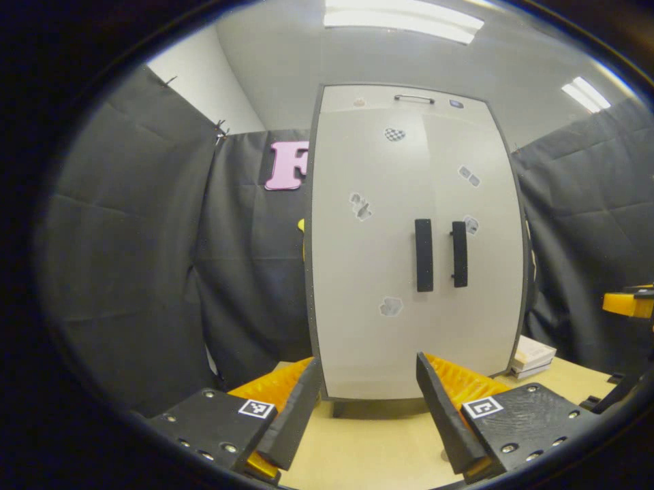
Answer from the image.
> How far is the pale grey cabinet at pixel [405, 272] from where the picture was taken, in mm? Tell me briefly.
That's 427 mm.
> farther from camera: the surface at [276, 335] or the surface at [457, 191]? Tell me briefly.
My answer is the surface at [276, 335].
> What's the depth of the surface at [353, 296] in this frame, in mm? Tell me briefly.
Roughly 438 mm from the viewpoint.
> Distance of the surface at [457, 191] relative to the pale grey cabinet at pixel [405, 272], in mm? Tell me briefly.
They're about 247 mm apart.
> Quick one: depth of the surface at [365, 376], in mm? Tell me briefly.
It's roughly 423 mm from the lens.
> The surface at [205, 141] is it farther from camera than the surface at [452, 303]? (Y/N)
Y
> Estimate the distance between the camera and the surface at [442, 218]. Use mm. Tell me briefly.
Approximately 423 mm.
> Can you estimate how far the surface at [205, 141] is from the surface at [365, 376], in mm? Tell me briefly.
The distance is about 1377 mm.
